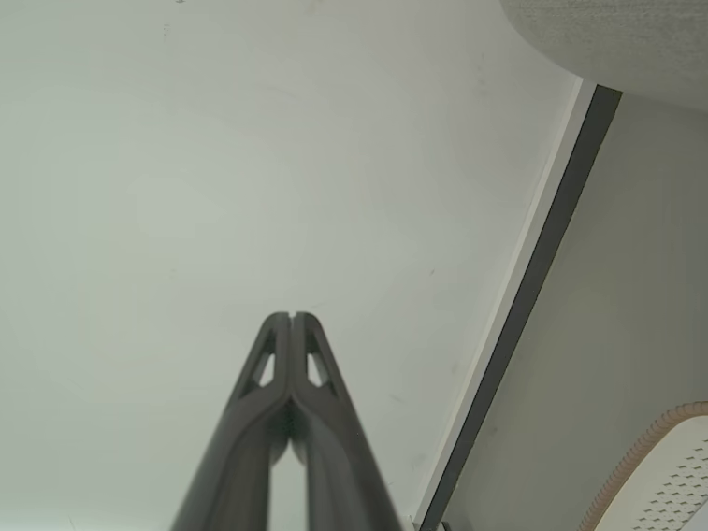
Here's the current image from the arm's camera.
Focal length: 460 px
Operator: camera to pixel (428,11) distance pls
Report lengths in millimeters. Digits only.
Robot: 582
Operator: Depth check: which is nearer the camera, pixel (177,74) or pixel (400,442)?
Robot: pixel (177,74)
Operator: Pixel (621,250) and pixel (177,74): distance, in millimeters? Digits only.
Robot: 633
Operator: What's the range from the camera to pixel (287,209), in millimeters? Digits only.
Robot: 662
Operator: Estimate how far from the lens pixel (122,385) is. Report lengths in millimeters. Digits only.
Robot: 750
